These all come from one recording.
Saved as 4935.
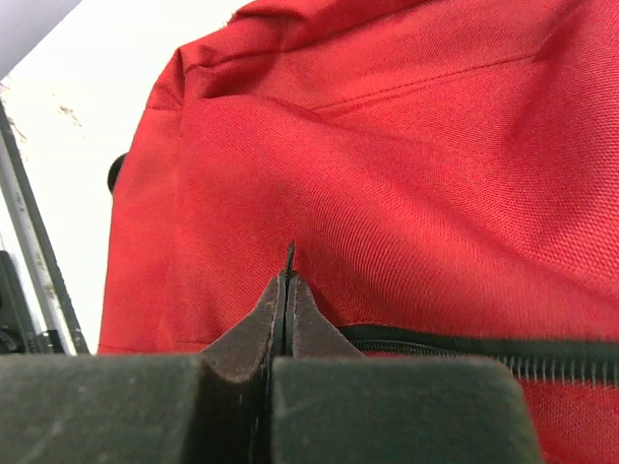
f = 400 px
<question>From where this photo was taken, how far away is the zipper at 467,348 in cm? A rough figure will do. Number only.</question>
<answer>11</answer>
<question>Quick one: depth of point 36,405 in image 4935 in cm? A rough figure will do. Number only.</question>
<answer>3</answer>
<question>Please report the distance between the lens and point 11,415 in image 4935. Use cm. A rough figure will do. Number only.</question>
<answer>3</answer>
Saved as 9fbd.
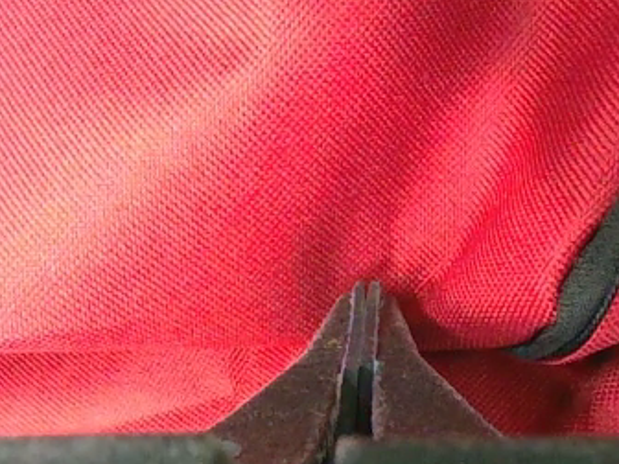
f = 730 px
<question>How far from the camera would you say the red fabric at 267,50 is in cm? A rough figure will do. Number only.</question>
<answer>13</answer>
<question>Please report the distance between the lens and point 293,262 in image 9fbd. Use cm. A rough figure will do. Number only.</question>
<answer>14</answer>
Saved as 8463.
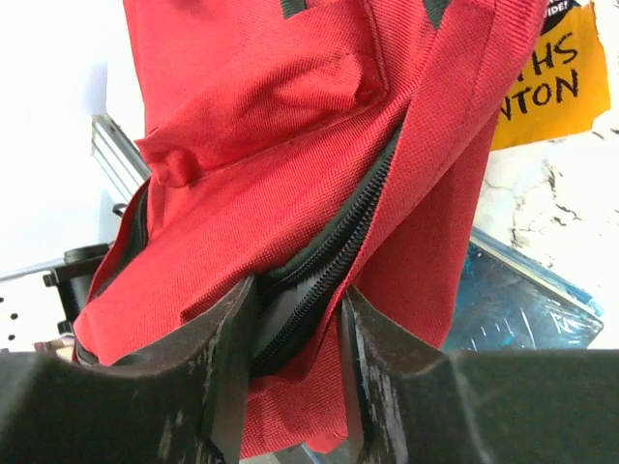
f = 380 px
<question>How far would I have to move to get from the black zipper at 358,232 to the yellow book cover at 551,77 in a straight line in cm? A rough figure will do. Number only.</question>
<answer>11</answer>
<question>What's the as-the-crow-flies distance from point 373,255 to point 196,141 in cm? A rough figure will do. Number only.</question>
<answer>13</answer>
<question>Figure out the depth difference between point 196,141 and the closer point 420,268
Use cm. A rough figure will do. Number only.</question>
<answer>5</answer>
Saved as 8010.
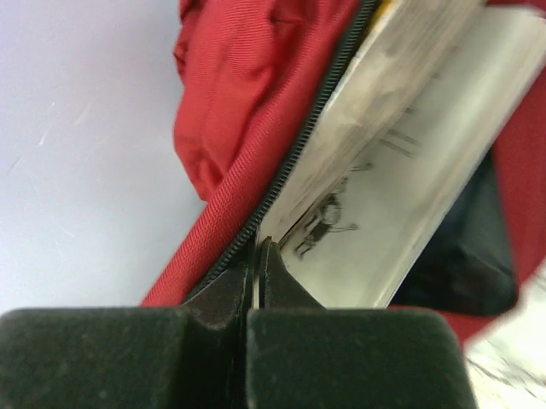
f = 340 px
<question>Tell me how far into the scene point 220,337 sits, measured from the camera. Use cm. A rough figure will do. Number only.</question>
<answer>5</answer>
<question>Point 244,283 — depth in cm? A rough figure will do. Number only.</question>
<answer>10</answer>
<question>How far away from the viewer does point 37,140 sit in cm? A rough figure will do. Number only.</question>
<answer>41</answer>
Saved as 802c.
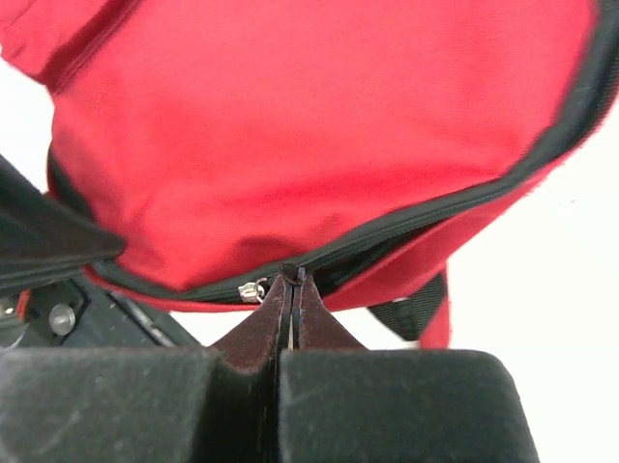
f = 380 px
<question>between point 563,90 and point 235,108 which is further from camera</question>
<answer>point 235,108</answer>
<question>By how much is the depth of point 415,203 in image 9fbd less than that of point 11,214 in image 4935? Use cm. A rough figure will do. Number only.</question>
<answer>21</answer>
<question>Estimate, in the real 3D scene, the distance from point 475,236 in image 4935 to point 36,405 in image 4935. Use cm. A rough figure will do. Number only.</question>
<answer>12</answer>
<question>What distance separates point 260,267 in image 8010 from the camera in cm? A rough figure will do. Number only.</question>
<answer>11</answer>
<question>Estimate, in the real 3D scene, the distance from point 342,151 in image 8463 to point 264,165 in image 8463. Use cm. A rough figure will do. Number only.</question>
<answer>5</answer>
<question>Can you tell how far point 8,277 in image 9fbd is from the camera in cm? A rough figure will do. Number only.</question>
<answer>15</answer>
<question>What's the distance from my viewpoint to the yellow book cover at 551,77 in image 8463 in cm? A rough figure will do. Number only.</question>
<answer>16</answer>
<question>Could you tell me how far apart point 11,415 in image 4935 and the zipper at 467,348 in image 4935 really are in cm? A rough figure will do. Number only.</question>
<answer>11</answer>
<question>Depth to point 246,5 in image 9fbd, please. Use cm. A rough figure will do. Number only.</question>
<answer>13</answer>
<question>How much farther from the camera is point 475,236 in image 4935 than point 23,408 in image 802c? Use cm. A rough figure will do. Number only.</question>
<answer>9</answer>
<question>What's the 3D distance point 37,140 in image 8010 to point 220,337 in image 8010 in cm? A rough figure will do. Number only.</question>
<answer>47</answer>
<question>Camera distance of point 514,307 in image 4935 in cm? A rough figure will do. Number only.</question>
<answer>11</answer>
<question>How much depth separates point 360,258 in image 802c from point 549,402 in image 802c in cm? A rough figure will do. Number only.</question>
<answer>7</answer>
